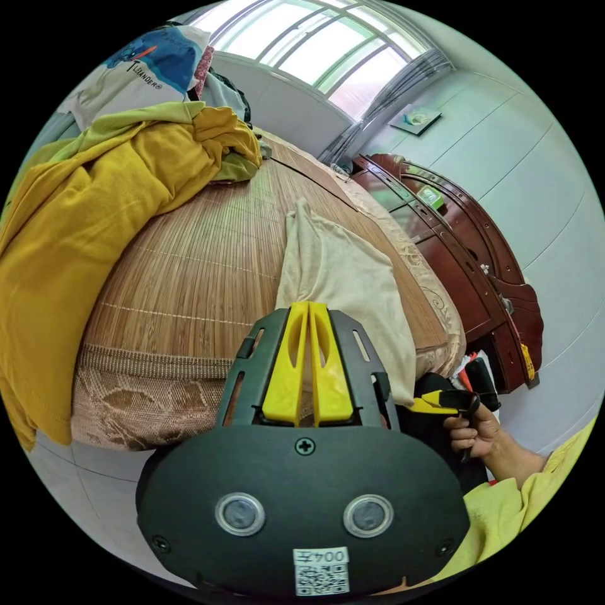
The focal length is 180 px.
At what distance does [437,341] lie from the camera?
69.5 centimetres

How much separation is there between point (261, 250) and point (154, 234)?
0.20 metres

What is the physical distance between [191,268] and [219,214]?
0.17 meters

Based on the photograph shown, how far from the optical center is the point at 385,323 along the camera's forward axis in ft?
1.27

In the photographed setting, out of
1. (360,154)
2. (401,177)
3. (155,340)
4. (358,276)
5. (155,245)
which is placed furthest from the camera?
(360,154)

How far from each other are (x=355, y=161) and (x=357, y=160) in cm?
3.3

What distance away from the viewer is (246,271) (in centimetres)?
27.6

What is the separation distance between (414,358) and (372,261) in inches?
13.13

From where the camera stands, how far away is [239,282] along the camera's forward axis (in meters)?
0.26

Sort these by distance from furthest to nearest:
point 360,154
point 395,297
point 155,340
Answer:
point 360,154 → point 395,297 → point 155,340

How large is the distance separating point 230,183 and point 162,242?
320mm

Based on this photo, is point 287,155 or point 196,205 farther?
point 287,155

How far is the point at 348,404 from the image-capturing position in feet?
0.21

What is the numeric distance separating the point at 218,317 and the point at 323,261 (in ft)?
0.76

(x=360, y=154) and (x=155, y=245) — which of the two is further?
(x=360, y=154)

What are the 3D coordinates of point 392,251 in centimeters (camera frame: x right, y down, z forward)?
(57.4, -37.4, 106.3)

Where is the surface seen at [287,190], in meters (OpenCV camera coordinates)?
(-0.075, -0.456, 0.599)

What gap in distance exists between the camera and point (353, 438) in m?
0.05

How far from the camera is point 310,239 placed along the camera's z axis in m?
0.38

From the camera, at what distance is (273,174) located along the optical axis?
2.076 feet

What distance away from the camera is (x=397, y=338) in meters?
0.40

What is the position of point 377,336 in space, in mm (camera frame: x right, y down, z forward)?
(148, 58, 348)

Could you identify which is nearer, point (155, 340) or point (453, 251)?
point (155, 340)
